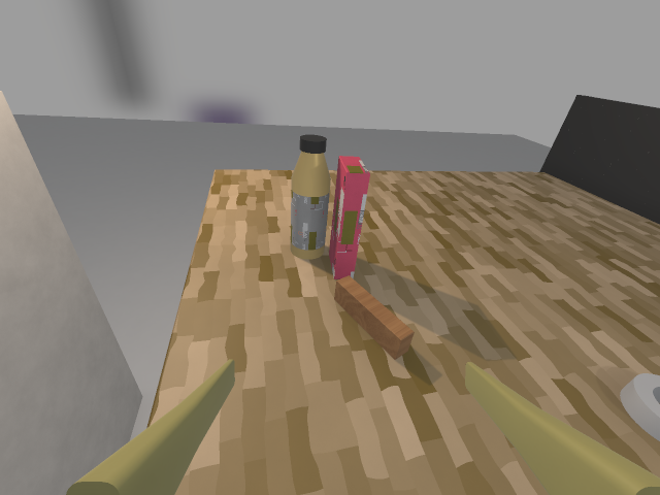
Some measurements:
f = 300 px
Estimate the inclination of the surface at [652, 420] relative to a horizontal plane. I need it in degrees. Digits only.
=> 89
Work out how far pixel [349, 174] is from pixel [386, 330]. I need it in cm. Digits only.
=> 15.3
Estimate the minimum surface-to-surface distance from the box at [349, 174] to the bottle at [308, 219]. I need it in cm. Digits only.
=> 0.8
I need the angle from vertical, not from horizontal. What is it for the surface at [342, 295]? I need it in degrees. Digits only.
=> 1
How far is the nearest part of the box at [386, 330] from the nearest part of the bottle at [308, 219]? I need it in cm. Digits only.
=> 7.7
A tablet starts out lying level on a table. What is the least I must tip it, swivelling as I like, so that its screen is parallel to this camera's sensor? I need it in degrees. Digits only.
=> 57
